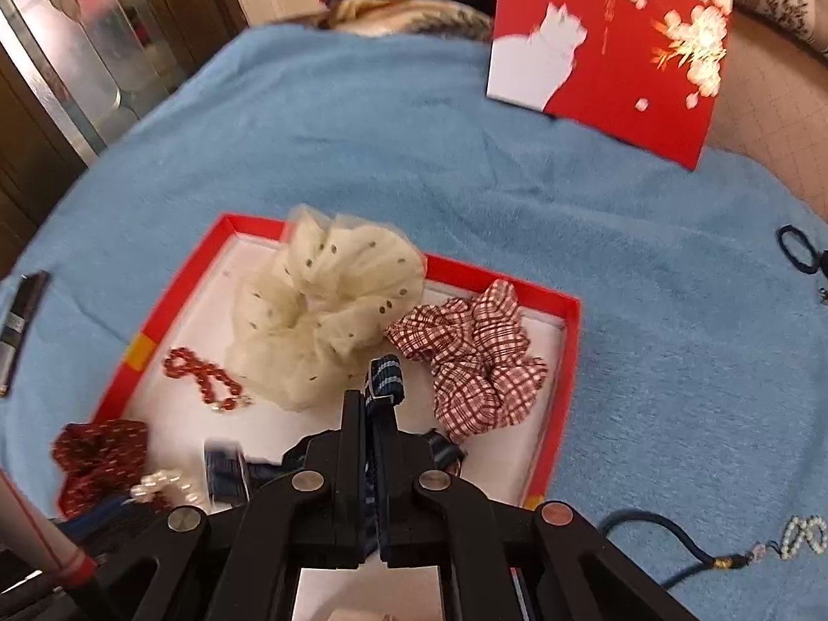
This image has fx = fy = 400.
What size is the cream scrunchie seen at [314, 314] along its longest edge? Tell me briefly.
Around 0.119 m, longest side.
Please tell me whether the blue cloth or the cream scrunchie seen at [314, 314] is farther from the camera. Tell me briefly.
I'd go with the blue cloth.
